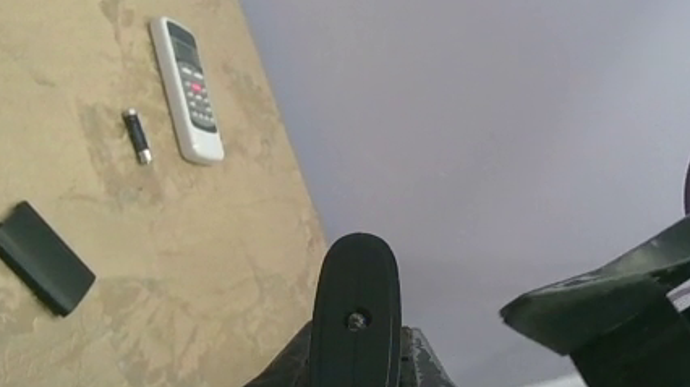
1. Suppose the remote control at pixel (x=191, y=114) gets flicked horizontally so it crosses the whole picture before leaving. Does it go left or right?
right
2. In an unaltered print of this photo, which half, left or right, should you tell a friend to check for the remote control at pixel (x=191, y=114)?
left
